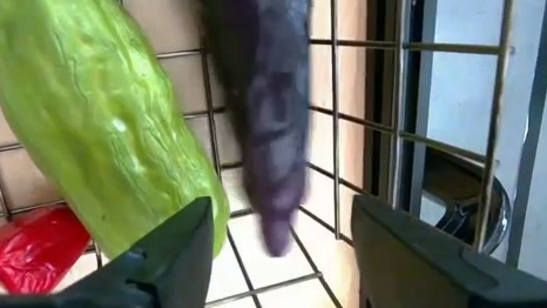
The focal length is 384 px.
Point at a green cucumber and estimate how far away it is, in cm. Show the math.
Location: (91, 96)
Edges: (20, 142), (160, 66)
Size in pixels = √((160 − 20)² + (142 − 66)²) = 159 px
Real size ≈ 4.5 cm
Distance from the camera = focal length × real size ÷ size in pixels = 384 × 4.5 ÷ 159 = 10.9 cm
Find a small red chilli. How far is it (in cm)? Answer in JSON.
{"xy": [32, 248], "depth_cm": 13.3}
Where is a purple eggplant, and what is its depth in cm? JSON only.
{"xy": [260, 72], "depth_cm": 12.6}
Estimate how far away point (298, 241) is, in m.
0.191
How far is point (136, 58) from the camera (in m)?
0.108
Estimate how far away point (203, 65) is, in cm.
15.5
